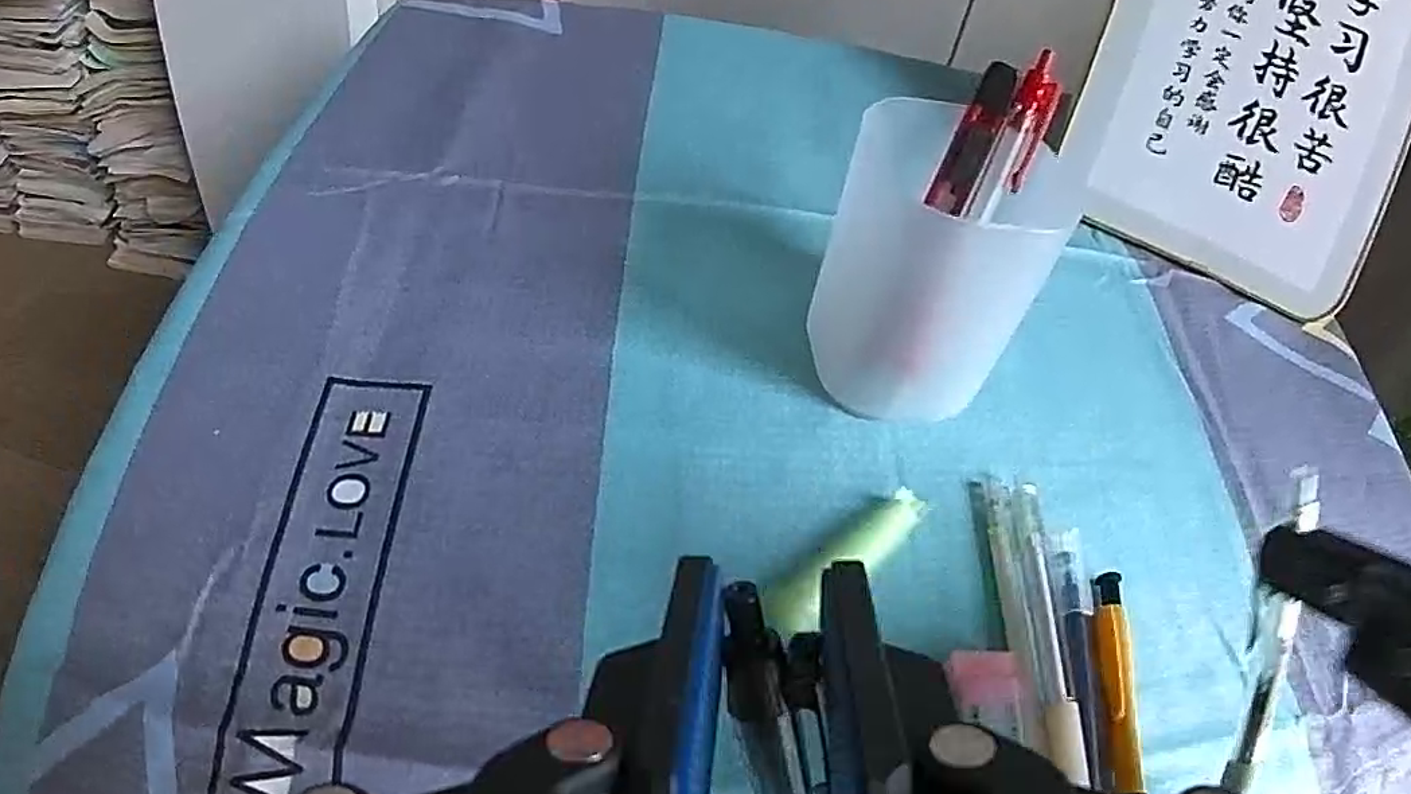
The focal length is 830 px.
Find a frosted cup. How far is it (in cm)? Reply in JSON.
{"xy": [934, 279], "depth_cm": 24.3}
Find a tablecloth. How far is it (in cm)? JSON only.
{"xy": [456, 304], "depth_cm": 28.8}
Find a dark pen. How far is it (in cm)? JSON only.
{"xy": [784, 790], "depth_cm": 12.1}
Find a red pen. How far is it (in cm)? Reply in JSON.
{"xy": [1028, 119], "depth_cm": 26.1}
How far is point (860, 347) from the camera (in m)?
0.275
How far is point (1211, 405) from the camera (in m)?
0.340
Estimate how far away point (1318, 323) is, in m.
0.405
